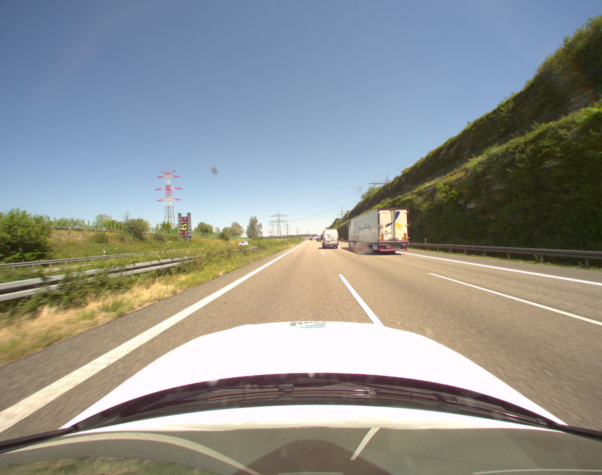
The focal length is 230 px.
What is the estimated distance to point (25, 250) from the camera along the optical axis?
21.4 metres

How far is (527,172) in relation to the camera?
16.3m

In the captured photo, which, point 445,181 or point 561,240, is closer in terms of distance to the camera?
point 561,240

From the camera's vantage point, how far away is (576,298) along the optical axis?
5267 mm

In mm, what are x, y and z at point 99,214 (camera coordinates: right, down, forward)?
(-44666, -4658, 48829)

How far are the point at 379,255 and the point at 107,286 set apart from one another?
17.0 meters

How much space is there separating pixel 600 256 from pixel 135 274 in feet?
58.8

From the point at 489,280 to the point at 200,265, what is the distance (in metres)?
11.6

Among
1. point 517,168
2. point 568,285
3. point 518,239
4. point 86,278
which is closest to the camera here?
point 86,278

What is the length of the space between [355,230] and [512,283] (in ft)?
73.8

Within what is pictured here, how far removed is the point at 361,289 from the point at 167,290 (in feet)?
18.5

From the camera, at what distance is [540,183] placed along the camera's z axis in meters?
15.4

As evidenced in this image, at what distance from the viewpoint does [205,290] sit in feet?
22.5

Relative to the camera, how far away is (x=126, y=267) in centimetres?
666

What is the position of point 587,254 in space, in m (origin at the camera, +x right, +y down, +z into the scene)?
(12.51, 0.79, 10.00)

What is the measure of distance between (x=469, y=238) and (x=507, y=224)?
134 inches

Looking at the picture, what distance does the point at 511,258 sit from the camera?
14.2 meters

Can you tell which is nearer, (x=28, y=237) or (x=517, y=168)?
(x=517, y=168)

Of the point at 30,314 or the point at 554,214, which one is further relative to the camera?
the point at 554,214

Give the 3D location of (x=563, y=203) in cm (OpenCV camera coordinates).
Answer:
(1577, -196, 1376)

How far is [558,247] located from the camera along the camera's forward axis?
12.9 meters

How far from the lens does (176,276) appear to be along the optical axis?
8.40 meters

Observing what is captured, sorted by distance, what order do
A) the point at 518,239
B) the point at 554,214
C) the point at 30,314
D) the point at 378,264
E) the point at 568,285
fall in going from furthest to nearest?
the point at 518,239, the point at 554,214, the point at 378,264, the point at 568,285, the point at 30,314
